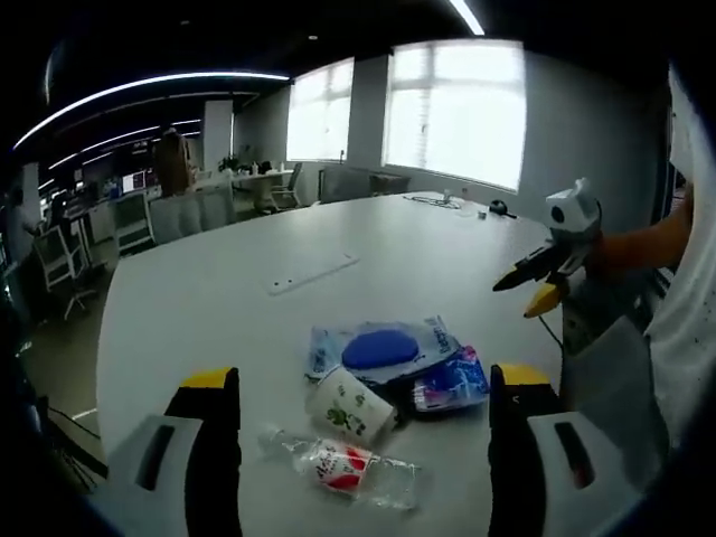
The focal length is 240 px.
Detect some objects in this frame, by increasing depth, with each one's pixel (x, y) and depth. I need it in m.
white paper cup: [339, 402]; 0.216 m
blue wet wipes pack: [460, 382]; 0.241 m
blue wet wipes pack: [375, 352]; 0.321 m
office chair: [216, 204]; 0.935 m
office chair: [337, 182]; 2.230 m
office chair: [282, 197]; 2.857 m
green potted plant: [231, 162]; 2.863 m

